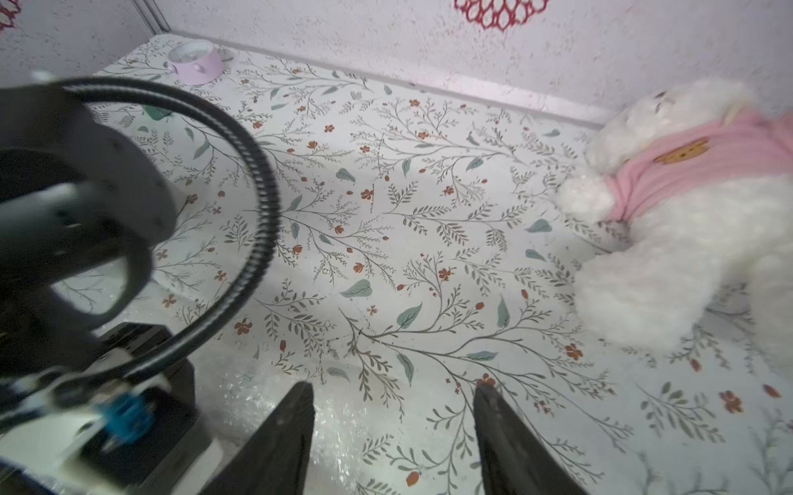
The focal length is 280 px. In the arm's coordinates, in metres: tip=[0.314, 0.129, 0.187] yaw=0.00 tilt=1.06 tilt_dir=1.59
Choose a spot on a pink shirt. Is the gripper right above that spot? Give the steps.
Pink shirt: at (706, 169)
Where the gripper would land: (402, 425)
Offset right in the picture ≈ 0.291 m
Offset up in the picture ≈ 0.189 m
Picture right, in the arm's axes = (cos(yaw), sin(yaw)) = (cos(0.00), sin(0.00)) = (1.000, 0.000)
Picture up, in the arm's axes = (-sin(yaw), cos(yaw)) = (0.000, 1.000)
Move = offset right × picture right + offset up × picture up = 0.291 × (1.000, 0.000) + 0.189 × (0.000, 1.000) = (0.291, 0.189) m
Target = tip + move = (0.314, 0.129) + (0.291, 0.189) = (0.605, 0.318) m
Length of the move = √(0.291² + 0.189²) = 0.347 m
Lined up (within 0.02 m)? 0.347 ≥ 0.02, so no
